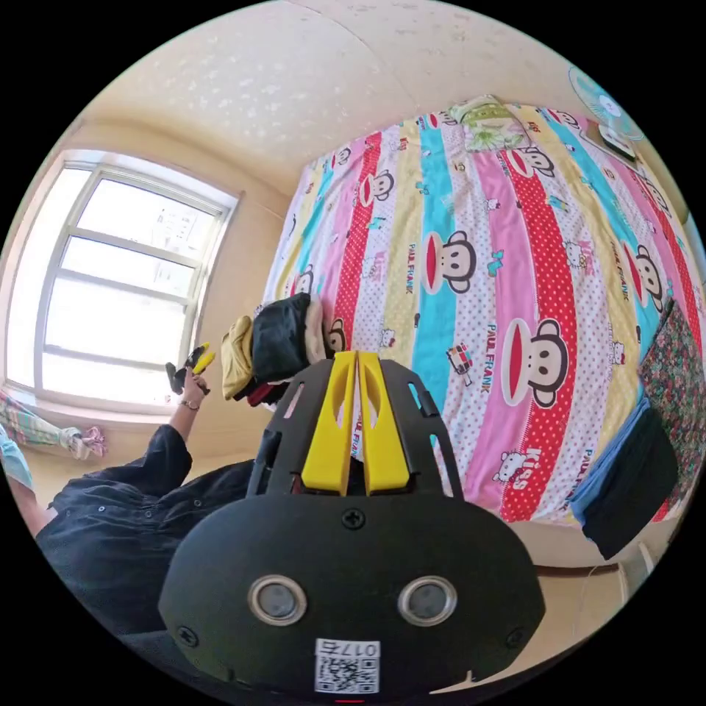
> So how far away from us is the point at (385, 262) in this picture?
A) 29.3 centimeters B) 62.7 centimeters C) 288.3 centimeters D) 134.5 centimeters
B
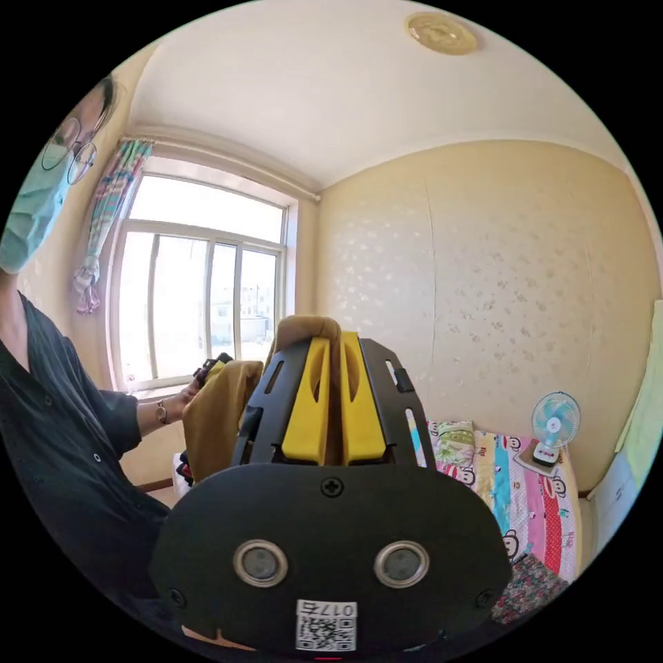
> So how far away from us is the point at (343, 270) in this picture?
A) 190.0 centimeters B) 90.3 centimeters
A
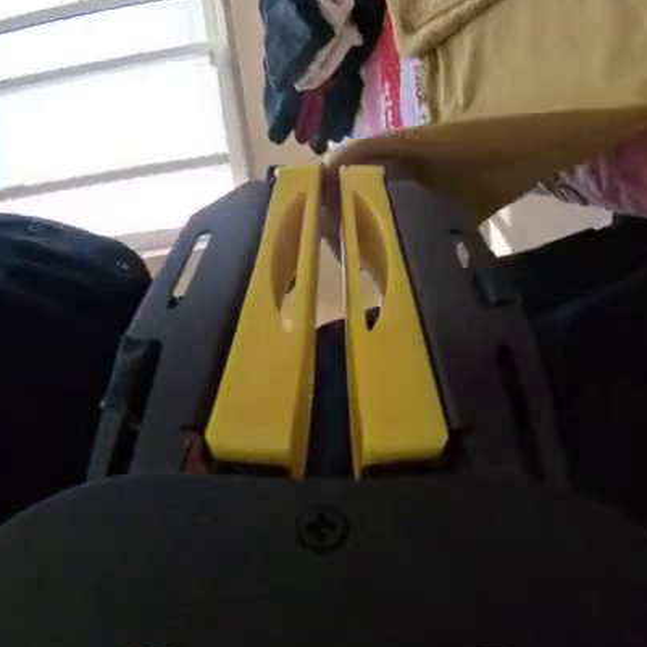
> So how far away from us is the point at (102, 217) in this picture?
A) 189.8 centimeters B) 121.5 centimeters
A
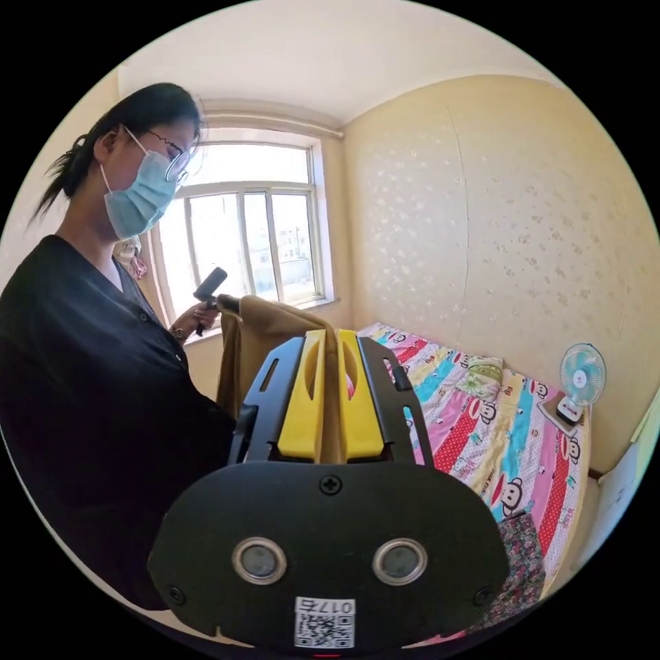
> So how far away from us is the point at (491, 380) in this picture?
A) 95.8 centimeters B) 54.9 centimeters C) 292.2 centimeters D) 167.3 centimeters
A
